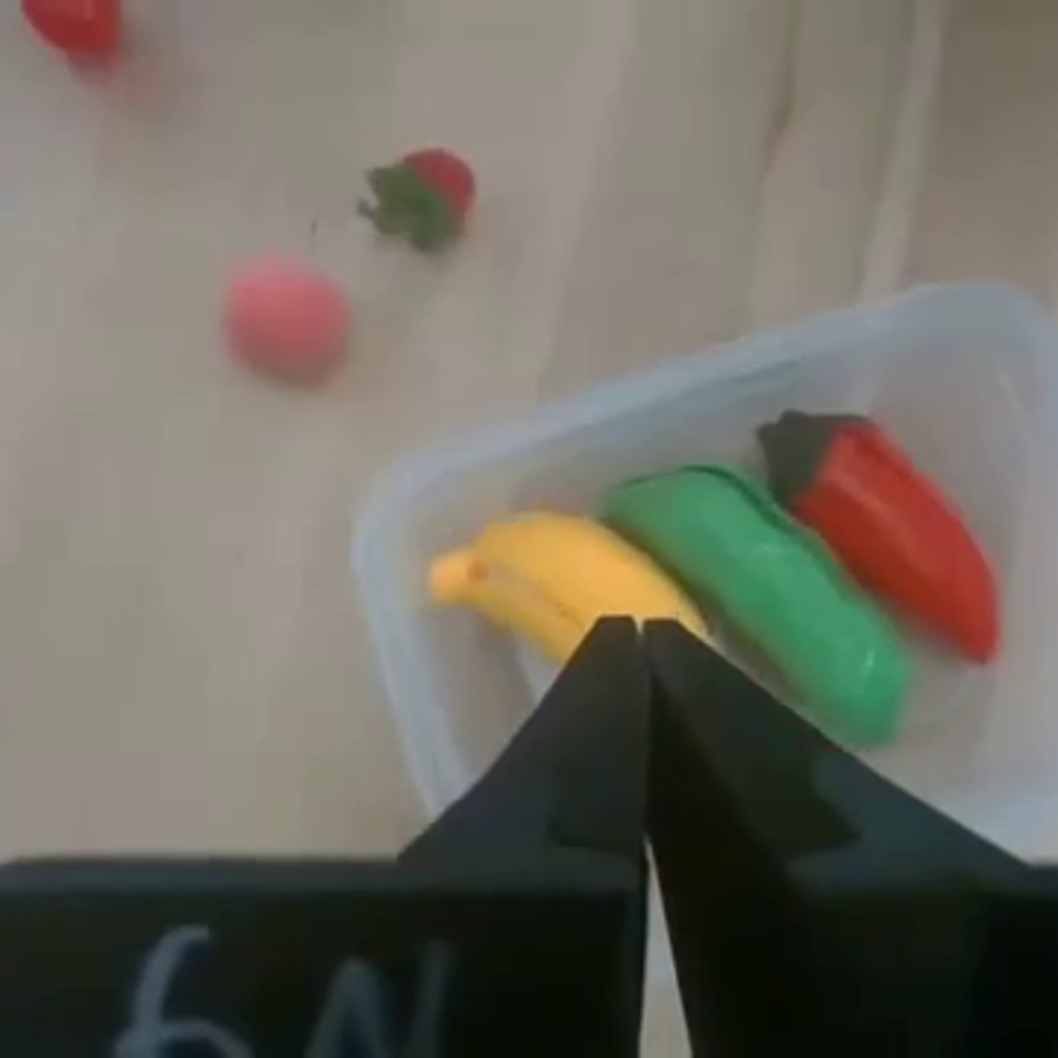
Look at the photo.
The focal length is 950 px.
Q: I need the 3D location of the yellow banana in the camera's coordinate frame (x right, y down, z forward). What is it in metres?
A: (0.001, 0.011, 0.225)
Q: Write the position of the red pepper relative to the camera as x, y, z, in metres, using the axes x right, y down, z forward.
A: (0.089, 0.000, 0.238)
